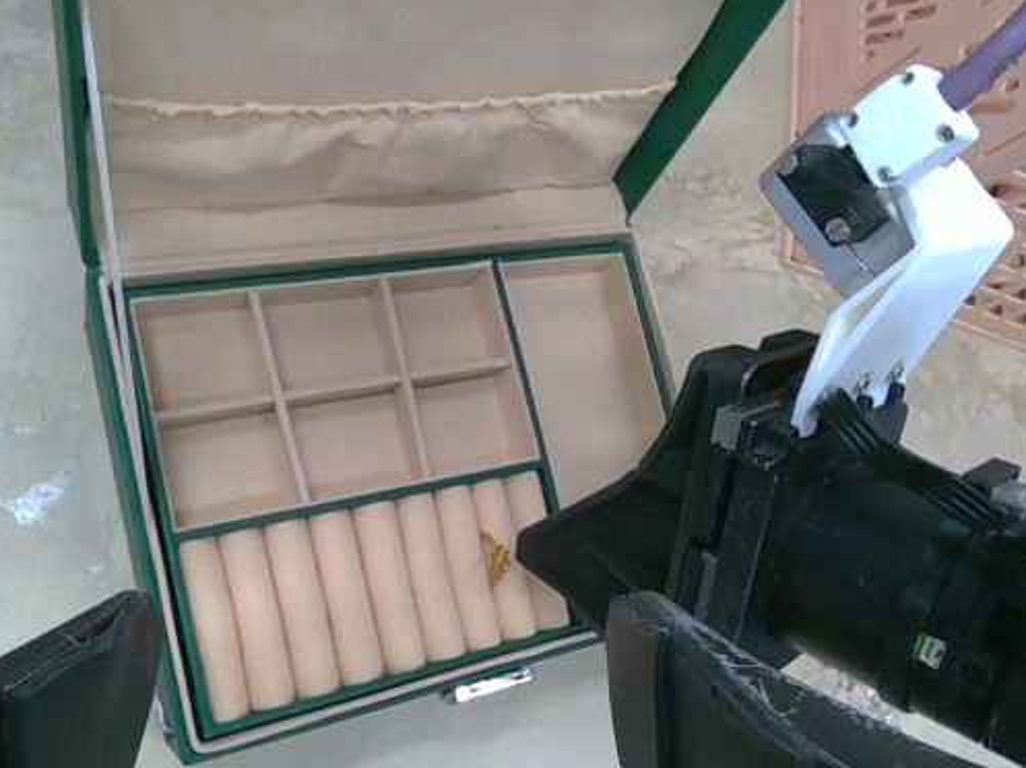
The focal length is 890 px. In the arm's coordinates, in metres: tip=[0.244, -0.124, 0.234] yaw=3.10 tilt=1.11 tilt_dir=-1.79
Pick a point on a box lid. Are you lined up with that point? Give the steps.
Box lid: pixel (327, 108)
Going straight down, the gripper lands at: (241, 647)
Offset right in the picture ≈ 0.008 m
Offset up in the picture ≈ 0.170 m
Picture right, in the arm's axes = (cos(yaw), sin(yaw)) = (cos(3.10), sin(3.10)) = (-0.999, 0.042)
Picture up, in the arm's axes = (-sin(yaw), cos(yaw)) = (-0.042, -0.999)
Move = offset right · picture right + offset up · picture up = 0.008 · (-0.999, 0.042) + 0.170 · (-0.042, -0.999) = (-0.015, -0.169) m
Target = tip + move = (0.244, -0.124) + (-0.015, -0.169) = (0.229, -0.293) m
Distance to move = √((-0.015)² + (-0.169)²) = 0.170 m
Lined up (within 0.02 m)? 0.170 ≥ 0.02, so no
